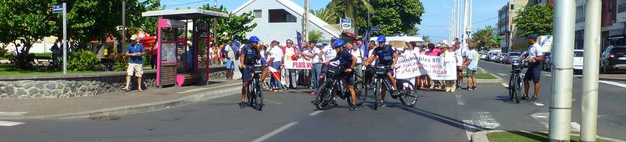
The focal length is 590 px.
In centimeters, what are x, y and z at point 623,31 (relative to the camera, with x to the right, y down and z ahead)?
(2107, -271, 4034)

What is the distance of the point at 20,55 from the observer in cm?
2128

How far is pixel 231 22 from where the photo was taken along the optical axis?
36938 mm

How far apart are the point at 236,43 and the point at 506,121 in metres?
12.5

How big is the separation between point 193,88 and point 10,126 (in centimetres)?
689

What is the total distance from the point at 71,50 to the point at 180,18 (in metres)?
6.09

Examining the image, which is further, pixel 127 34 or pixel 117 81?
pixel 127 34

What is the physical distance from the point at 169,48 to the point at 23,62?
26.9 ft

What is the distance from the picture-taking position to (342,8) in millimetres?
53312

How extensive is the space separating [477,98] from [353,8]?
2679 cm

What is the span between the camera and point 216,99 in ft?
46.6

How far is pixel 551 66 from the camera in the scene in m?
7.19

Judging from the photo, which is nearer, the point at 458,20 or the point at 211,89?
the point at 211,89

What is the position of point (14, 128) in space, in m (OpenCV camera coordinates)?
(-4.59, 0.88, 9.13)

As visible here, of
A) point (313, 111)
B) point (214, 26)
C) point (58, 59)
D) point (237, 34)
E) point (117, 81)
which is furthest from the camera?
point (237, 34)

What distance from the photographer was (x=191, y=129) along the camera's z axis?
9.07 m

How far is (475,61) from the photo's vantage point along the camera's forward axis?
17188 mm

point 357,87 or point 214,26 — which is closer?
point 357,87

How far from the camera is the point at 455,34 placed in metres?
49.4

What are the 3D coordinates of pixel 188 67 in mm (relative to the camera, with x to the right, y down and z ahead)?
(-3631, -102, 17266)

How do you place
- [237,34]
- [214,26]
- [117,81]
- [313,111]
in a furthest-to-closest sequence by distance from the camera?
[237,34], [214,26], [117,81], [313,111]

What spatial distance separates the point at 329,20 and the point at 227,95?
49958 mm

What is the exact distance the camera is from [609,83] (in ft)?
64.8
